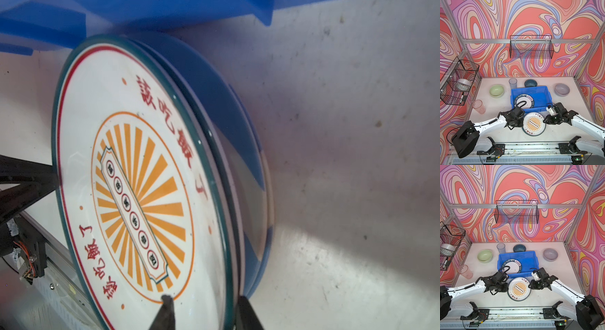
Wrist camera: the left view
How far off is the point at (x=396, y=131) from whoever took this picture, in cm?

10.0

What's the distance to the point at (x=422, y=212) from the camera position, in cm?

10.0

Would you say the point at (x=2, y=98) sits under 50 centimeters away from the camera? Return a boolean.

true

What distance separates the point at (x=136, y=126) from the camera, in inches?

5.5

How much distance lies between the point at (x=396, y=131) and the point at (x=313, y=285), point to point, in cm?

8.3

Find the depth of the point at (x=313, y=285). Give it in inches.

5.0

